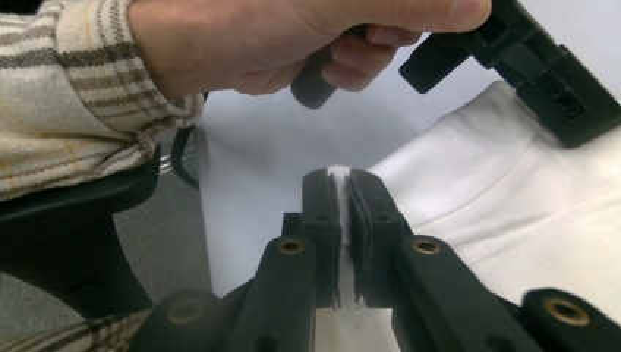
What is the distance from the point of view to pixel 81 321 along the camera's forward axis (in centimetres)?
32.6

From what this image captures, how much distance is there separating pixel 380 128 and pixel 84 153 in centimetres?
20.3

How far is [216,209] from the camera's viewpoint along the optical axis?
22.5cm

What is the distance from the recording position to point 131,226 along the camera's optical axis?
1080 mm

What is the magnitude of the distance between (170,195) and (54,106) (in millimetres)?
1046

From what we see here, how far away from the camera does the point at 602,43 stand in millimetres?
287

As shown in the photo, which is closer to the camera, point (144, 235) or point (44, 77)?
point (44, 77)

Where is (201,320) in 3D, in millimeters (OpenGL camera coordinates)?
(-18, -24, -52)

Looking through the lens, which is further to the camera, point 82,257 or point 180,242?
point 180,242

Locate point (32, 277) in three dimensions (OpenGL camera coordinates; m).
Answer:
(-0.233, -0.086, -0.266)

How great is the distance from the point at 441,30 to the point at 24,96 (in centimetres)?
19.9

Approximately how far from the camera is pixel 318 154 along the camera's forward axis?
0.24 meters

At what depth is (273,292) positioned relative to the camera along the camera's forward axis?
0.187 ft

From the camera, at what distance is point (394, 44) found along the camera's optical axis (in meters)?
0.15

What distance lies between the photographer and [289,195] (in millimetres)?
223

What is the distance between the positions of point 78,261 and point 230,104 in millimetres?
188

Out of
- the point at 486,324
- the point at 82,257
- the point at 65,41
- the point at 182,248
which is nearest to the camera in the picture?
the point at 486,324

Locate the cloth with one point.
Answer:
(527, 191)
